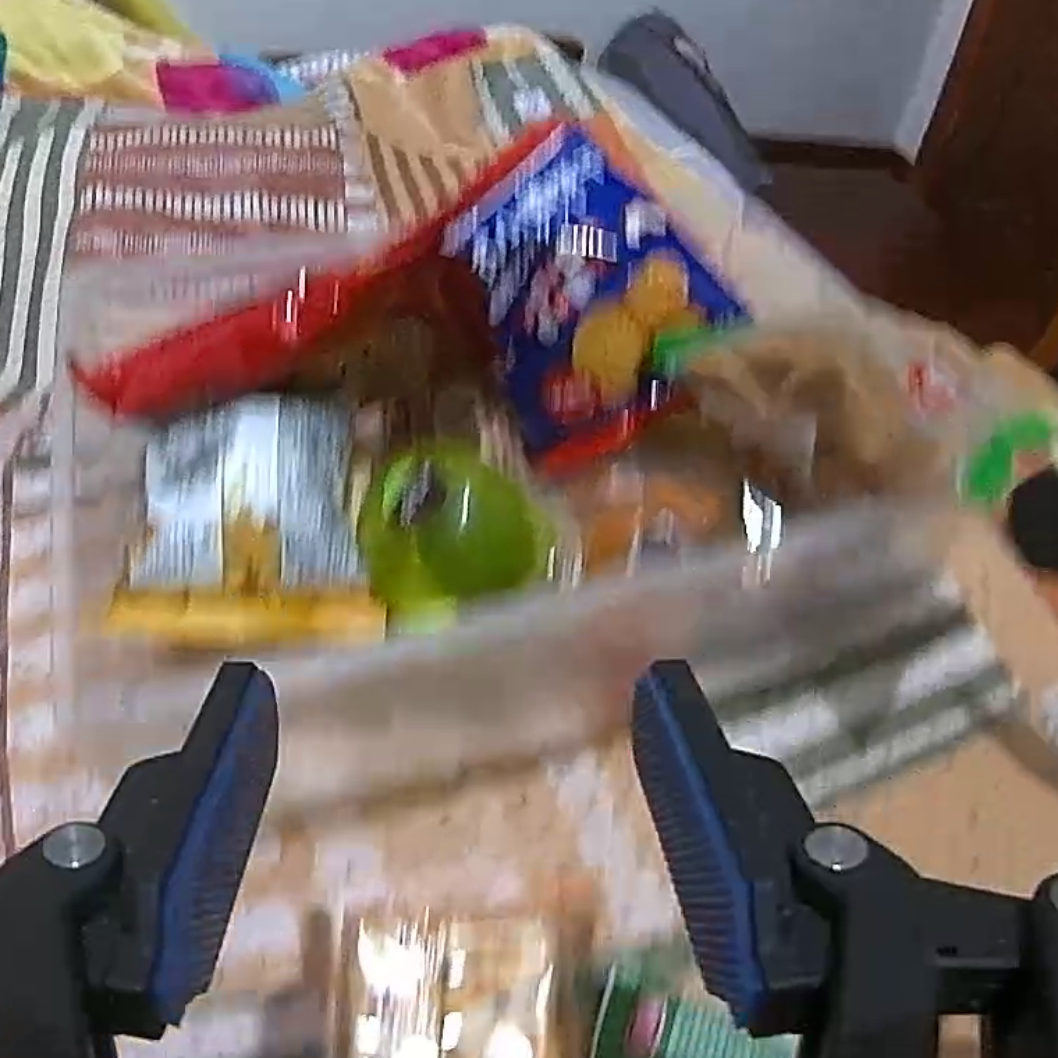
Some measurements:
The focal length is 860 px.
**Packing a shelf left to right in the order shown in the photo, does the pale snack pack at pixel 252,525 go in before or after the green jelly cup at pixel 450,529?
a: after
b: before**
b

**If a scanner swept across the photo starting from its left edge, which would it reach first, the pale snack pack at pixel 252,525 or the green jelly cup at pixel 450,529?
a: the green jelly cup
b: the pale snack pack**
b

